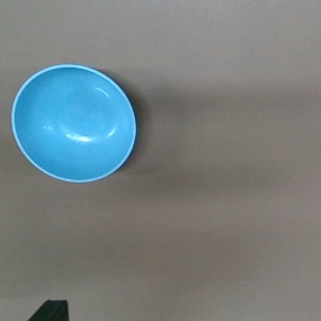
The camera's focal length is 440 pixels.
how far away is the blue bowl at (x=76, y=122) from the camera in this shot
Roughly 54.8 cm.
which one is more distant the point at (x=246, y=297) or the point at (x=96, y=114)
My answer is the point at (x=246, y=297).
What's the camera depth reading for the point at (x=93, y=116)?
54.3 cm from the camera.
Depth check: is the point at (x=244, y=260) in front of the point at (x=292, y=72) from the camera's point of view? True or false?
False.
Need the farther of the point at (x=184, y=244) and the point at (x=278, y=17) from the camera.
The point at (x=184, y=244) is further away.
